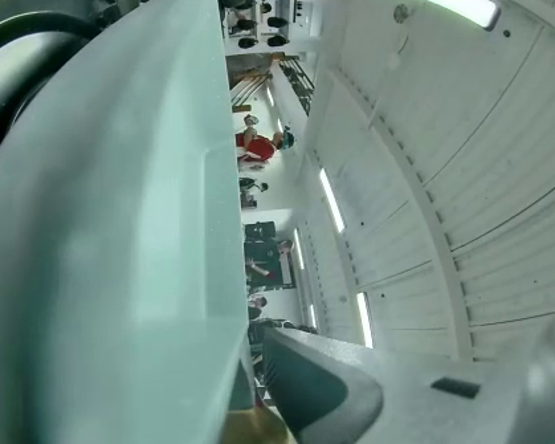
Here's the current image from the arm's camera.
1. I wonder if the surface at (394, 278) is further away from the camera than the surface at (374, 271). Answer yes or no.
no
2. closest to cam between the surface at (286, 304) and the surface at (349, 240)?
surface at (349, 240)
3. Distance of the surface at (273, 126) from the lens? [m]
4.51
